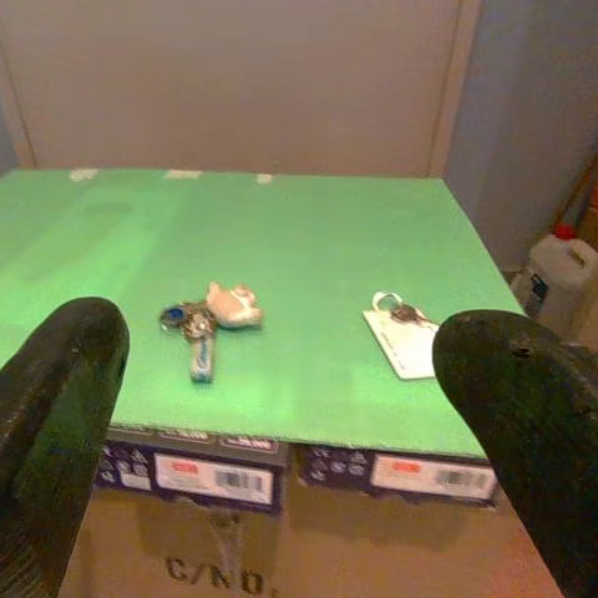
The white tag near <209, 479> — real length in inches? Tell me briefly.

Somewhere around 2.9 inches.

